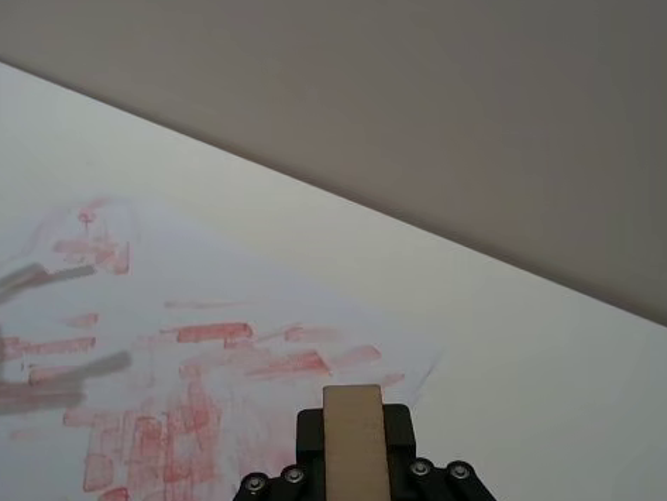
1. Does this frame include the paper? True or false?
true
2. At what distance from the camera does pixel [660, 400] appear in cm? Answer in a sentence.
The distance between the camera and pixel [660, 400] comes out to 29.2 centimeters.
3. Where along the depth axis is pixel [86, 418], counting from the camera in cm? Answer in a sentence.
As far as I can tell, pixel [86, 418] is 25.9 centimeters from the camera.
